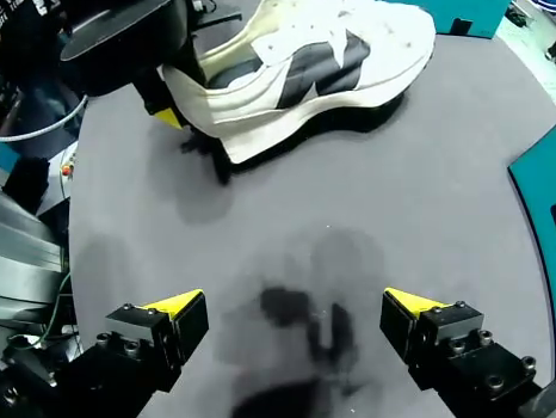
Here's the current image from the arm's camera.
Input: Taking depth into account, what's the distance between the spot at pixel (359, 53) and the spot at pixel (449, 327), in mm? Number only.
Output: 229
Input: Determine whether the spot at pixel (449, 327) is located at a distance greater than 40 mm from the camera. Reply YES or NO.
Output: YES
Input: which one closer to camera, the spot at pixel (439, 67) or the spot at pixel (417, 247)?
Output: spot at pixel (417, 247)
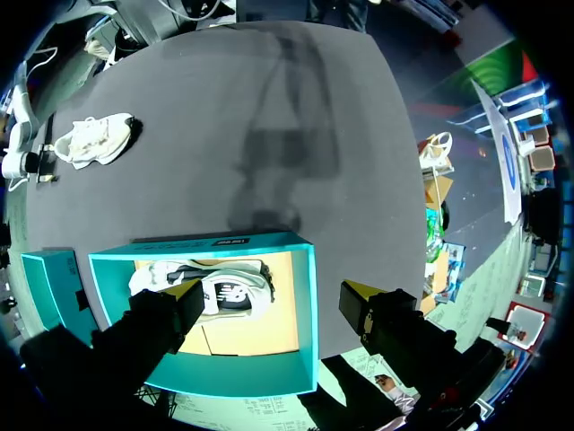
Input: Taking depth into account, what's the distance between the spot at pixel (308, 314) and the spot at pixel (291, 92), in mm? Number only.
Output: 440
Input: Determine whether the spot at pixel (291, 92) is located at a distance greater than 600 mm from the camera. Reply YES or NO.
Output: NO
Input: which one closer to camera, the spot at pixel (315, 361) or the spot at pixel (412, 91)?
Output: spot at pixel (315, 361)
